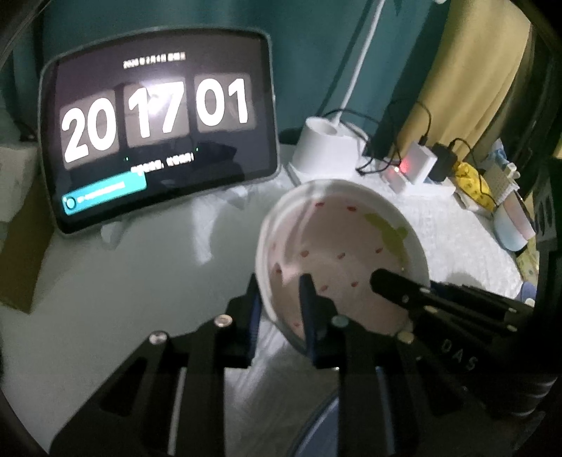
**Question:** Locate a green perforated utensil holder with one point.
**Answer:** green perforated utensil holder not visible

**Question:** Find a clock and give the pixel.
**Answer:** (158, 140)

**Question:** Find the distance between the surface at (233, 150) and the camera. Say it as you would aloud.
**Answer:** eight inches

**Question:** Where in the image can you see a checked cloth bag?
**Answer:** can't see any checked cloth bag

